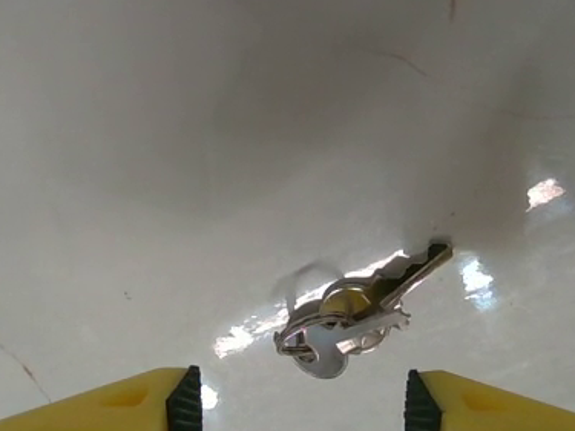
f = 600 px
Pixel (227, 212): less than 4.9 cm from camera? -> No
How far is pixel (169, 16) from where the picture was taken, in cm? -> 10.1 cm
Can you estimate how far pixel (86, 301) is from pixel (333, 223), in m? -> 0.058 m
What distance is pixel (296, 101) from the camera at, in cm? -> 10.4 cm
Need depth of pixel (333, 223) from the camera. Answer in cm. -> 11.4 cm
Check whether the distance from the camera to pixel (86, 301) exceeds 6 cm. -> Yes
